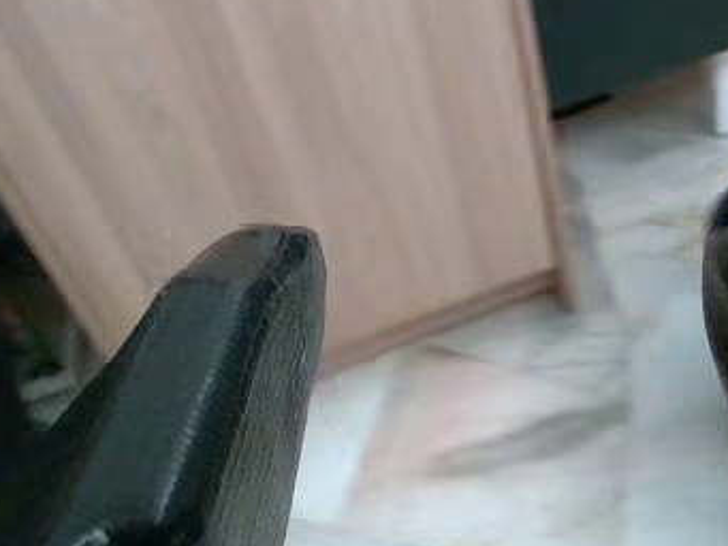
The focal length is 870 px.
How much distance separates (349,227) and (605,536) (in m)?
0.421

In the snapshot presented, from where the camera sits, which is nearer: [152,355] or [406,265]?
[152,355]

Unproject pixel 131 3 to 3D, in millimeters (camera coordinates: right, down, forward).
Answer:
(-208, -244, 786)

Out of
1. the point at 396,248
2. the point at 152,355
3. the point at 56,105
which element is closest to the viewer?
the point at 152,355

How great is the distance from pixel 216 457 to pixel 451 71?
2.821 ft

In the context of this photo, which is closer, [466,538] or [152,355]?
[152,355]

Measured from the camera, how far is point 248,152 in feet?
2.943

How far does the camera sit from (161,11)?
31.32 inches

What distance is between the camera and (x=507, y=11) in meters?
0.861

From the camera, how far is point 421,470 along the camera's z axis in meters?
1.011

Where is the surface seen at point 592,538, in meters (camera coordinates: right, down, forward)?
(0.233, 0.269, 0.895)

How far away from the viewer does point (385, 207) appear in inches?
38.23

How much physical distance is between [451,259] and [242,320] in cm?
96.8

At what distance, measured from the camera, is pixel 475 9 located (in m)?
0.853

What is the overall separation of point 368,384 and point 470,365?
0.435 feet

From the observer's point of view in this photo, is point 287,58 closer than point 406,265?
Yes

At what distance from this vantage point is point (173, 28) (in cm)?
80.7

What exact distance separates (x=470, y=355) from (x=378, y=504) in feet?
0.754

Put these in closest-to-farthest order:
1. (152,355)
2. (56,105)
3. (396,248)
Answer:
1. (152,355)
2. (56,105)
3. (396,248)

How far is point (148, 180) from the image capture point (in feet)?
2.930

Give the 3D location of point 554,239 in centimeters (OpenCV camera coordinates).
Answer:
(23.3, -4.1, 105.2)

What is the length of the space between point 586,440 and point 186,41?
0.602m

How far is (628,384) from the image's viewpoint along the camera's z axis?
1.020 metres
